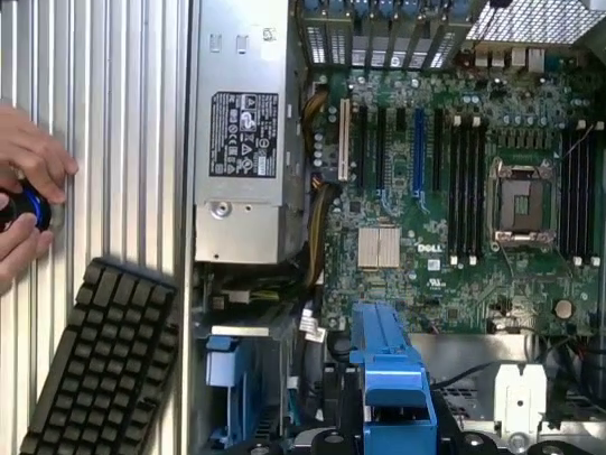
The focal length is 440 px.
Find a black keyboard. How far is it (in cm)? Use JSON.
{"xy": [105, 386], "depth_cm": 46.3}
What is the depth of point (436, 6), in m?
0.35
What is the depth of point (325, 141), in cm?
47.6
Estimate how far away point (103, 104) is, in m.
0.49
